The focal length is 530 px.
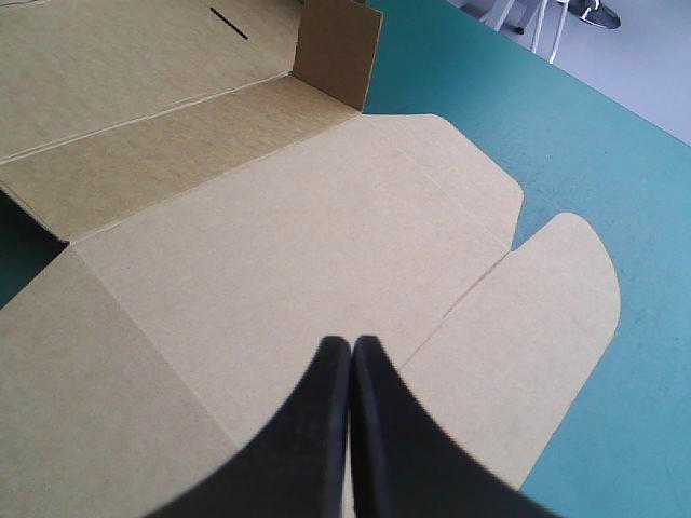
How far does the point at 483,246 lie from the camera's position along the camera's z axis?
0.453 meters

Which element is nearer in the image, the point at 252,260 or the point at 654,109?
the point at 252,260

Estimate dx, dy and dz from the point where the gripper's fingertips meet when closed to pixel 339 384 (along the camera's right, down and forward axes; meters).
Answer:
(-0.002, -0.006, -0.027)

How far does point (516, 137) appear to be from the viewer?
1.911ft

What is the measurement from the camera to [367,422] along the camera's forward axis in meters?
0.084

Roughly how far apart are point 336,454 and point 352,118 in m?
0.463

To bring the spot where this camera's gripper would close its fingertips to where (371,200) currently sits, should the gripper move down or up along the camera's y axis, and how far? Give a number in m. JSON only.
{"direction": "up", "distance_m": 0.062}

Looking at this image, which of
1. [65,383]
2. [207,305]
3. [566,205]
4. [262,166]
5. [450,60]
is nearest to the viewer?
[65,383]

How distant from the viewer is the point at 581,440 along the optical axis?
0.355 meters

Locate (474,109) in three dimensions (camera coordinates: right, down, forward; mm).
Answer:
(146, -140, 596)

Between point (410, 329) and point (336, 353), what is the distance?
0.271m

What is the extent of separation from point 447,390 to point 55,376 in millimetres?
230

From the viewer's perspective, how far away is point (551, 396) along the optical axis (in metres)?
0.371

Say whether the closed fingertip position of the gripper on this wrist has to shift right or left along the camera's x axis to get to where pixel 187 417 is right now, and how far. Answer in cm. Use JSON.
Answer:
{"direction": "left", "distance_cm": 8.5}

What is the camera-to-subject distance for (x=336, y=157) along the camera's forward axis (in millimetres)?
469

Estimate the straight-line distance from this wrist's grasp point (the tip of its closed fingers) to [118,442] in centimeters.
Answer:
20.0

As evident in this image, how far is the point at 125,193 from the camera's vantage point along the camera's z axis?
14.71 inches

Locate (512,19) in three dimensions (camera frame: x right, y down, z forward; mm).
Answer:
(715, -914, 2281)

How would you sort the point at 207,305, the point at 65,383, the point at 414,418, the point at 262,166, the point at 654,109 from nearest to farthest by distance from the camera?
1. the point at 414,418
2. the point at 65,383
3. the point at 207,305
4. the point at 262,166
5. the point at 654,109

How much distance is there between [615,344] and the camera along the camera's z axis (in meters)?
0.422

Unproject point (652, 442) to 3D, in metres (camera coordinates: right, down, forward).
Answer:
(0.213, 0.144, 0.372)

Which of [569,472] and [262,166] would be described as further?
[262,166]

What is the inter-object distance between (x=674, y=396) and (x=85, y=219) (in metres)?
0.441

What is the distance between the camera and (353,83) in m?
0.514

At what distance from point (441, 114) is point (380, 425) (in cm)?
52.0

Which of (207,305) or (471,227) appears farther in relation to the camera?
(471,227)

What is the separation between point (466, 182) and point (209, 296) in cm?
27.3
